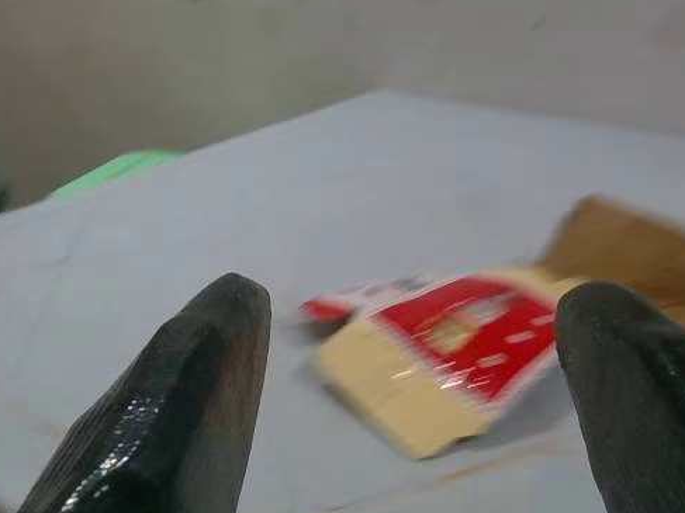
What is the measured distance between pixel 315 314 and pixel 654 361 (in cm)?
22.3

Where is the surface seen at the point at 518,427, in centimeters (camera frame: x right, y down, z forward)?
(7.6, 7.5, 24.2)

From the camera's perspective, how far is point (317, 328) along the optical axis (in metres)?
0.30

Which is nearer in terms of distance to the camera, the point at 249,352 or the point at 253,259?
the point at 249,352

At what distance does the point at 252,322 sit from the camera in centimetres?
8.9

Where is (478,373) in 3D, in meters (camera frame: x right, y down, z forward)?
(0.060, 0.051, 0.246)

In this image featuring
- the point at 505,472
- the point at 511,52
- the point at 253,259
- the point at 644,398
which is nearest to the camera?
the point at 644,398

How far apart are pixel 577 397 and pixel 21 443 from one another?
0.22 metres

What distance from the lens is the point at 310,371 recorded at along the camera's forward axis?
271 millimetres

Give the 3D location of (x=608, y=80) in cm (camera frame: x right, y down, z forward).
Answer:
(41.2, -27.2, 86.7)

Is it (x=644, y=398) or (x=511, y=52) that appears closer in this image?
(x=644, y=398)

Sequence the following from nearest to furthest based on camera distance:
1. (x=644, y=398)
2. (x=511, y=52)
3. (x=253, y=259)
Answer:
(x=644, y=398) < (x=253, y=259) < (x=511, y=52)

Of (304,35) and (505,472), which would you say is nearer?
(505,472)

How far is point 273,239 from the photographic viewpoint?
0.40 m

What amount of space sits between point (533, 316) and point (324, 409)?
0.11 m

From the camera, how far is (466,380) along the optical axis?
24.4 centimetres

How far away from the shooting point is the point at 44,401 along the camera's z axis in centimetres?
24.7

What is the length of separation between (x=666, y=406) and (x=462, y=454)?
0.577 ft

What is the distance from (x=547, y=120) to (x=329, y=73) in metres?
0.35

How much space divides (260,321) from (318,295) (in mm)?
235

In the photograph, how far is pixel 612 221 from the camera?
31.1cm

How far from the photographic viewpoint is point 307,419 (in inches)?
9.54

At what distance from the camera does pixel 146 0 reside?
39.03 inches
